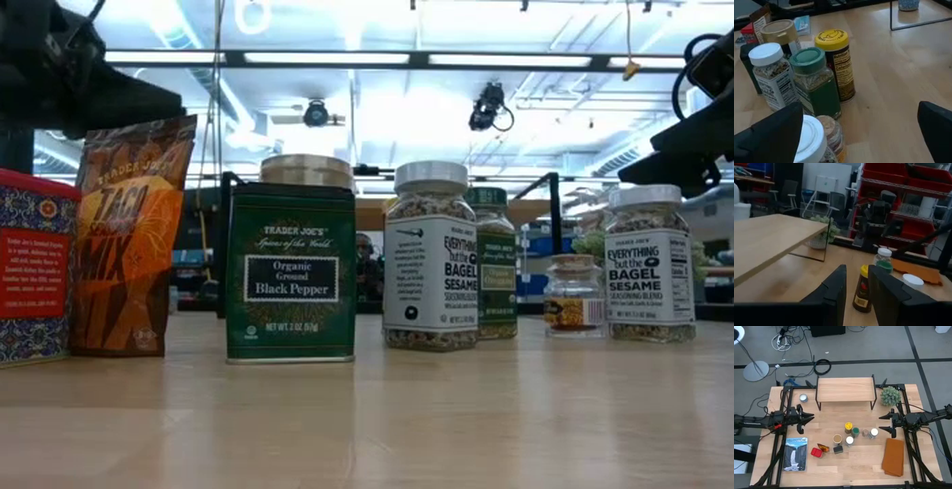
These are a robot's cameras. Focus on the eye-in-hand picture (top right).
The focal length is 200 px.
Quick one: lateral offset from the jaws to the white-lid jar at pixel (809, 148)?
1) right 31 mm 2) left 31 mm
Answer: 2) left 31 mm
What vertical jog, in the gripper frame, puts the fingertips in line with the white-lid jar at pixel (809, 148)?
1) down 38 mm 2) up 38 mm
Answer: 1) down 38 mm
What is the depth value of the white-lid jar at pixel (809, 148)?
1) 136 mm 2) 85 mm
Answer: 1) 136 mm
